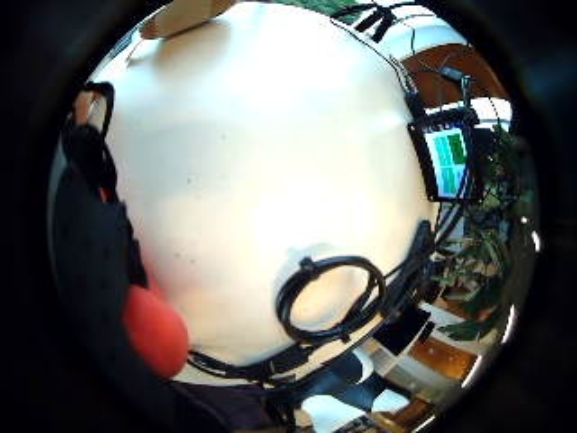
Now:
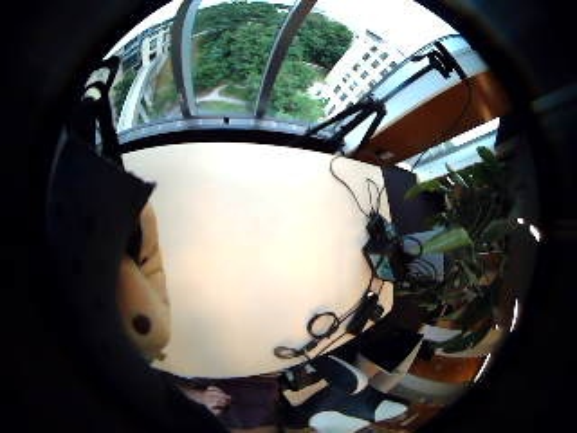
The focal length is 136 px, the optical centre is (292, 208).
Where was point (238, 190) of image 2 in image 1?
out of view
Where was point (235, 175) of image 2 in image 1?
out of view
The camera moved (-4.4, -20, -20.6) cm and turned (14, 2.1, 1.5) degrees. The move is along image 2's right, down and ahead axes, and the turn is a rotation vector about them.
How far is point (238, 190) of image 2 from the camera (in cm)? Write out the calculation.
In image 1: out of view, so can't triangulate
Depth ≈ 27.1 cm
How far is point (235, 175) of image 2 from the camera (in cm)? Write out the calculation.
In image 1: out of view, so can't triangulate
Depth ≈ 27.2 cm
